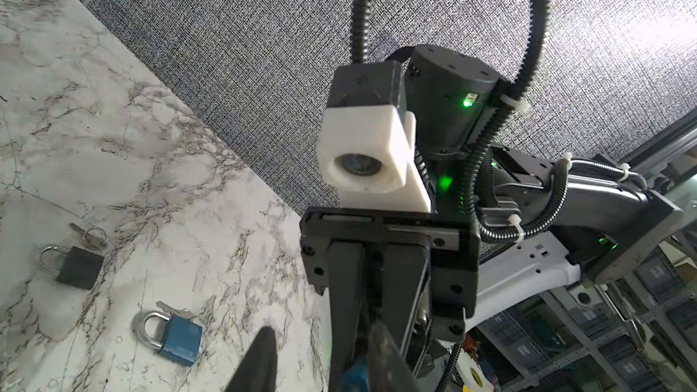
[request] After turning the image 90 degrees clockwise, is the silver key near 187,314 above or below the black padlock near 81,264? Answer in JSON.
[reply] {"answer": "below"}
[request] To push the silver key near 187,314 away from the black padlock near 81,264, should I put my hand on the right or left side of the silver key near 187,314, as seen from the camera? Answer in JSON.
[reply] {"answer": "left"}
